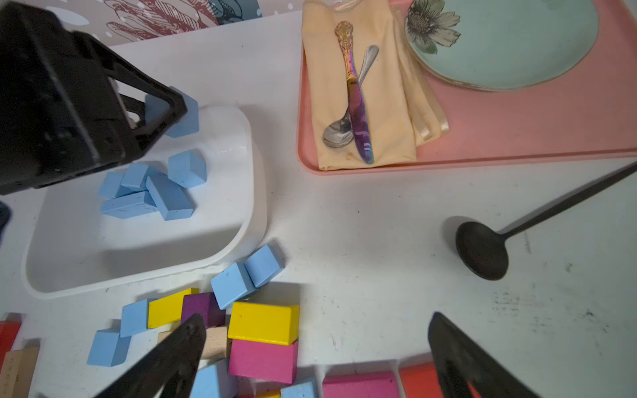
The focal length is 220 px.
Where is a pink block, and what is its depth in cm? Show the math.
Position in the image: (370, 384)
Opposite edges: (322, 384), (396, 384)
Apparent size = 396 − 322 = 74 px
Real size ≈ 5.9 cm
Depth = focal length × real size ÷ apparent size = 220 × 5.9 ÷ 74 = 17.5 cm
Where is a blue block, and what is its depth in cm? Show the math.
Position in the image: (109, 349)
Opposite edges: (92, 344), (126, 353)
Apparent size = √((126 − 92)² + (353 − 344)²) = 35 px
Real size ≈ 3.6 cm
Depth = focal length × real size ÷ apparent size = 220 × 3.6 ÷ 35 = 22.6 cm
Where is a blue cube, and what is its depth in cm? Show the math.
Position in the image: (233, 286)
Opposite edges: (222, 271), (239, 299)
Apparent size = √((239 − 222)² + (299 − 271)²) = 33 px
Real size ≈ 3.0 cm
Depth = focal length × real size ÷ apparent size = 220 × 3.0 ÷ 33 = 20.0 cm
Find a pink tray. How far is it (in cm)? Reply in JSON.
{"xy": [571, 118], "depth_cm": 23.2}
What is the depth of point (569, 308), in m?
0.19
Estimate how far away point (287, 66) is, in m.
0.34
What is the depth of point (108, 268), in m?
0.27
